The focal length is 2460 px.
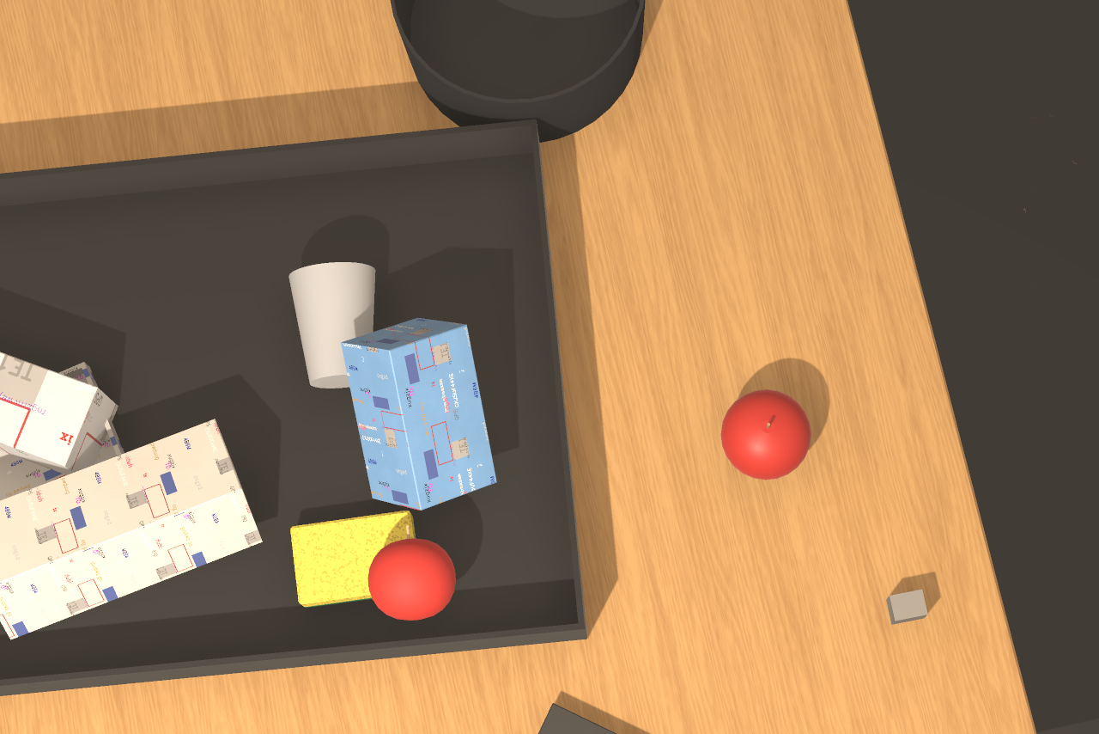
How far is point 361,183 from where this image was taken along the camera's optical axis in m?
1.989

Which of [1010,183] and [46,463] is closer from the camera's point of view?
[46,463]

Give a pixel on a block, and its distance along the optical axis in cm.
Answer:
[907, 607], 187.7 cm

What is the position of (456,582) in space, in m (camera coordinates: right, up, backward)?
(-0.073, -0.168, -1.918)

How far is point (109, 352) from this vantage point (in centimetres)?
196.8

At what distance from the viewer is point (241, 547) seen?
6.191ft

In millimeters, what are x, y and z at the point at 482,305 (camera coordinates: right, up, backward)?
(-53, 49, -1964)

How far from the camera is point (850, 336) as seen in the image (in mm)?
1950

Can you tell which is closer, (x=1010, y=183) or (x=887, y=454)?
(x=887, y=454)

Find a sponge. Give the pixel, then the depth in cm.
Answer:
[343,555], 189.8 cm

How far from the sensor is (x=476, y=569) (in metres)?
1.920

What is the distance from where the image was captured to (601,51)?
200.4 centimetres

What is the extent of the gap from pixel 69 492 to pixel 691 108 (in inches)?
22.97

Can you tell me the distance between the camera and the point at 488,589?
191.6cm

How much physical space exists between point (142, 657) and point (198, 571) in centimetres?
7.9

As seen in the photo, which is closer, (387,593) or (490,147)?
(387,593)

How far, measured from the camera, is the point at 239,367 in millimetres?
1961

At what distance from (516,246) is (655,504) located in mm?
237

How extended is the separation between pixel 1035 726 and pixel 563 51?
118.0 centimetres
